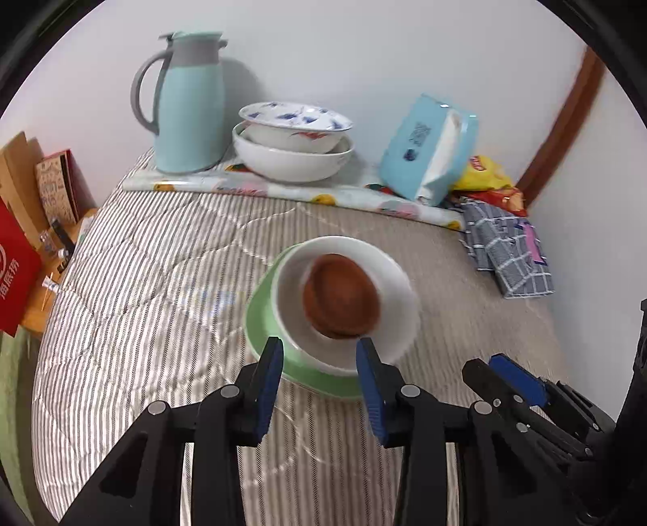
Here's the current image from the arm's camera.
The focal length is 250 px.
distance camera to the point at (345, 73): 34.0 centimeters.
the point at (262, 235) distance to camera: 30.6 centimeters.
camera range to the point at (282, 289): 18.4 centimeters.
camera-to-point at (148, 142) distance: 38.2 centimeters.
